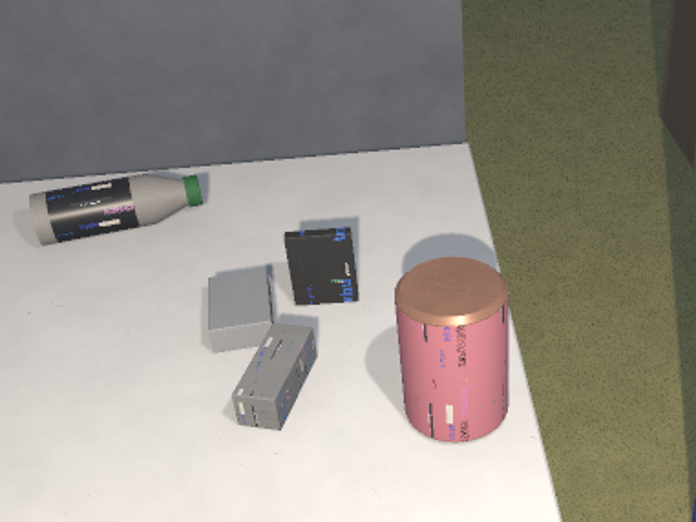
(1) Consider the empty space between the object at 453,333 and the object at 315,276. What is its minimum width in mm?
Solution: 118
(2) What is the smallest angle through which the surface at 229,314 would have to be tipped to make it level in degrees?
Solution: 0
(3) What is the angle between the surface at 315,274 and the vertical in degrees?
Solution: 0
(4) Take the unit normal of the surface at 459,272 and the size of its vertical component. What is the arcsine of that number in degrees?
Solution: 90
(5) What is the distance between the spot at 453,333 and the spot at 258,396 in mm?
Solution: 156
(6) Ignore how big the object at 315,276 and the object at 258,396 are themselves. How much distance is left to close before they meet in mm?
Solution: 60
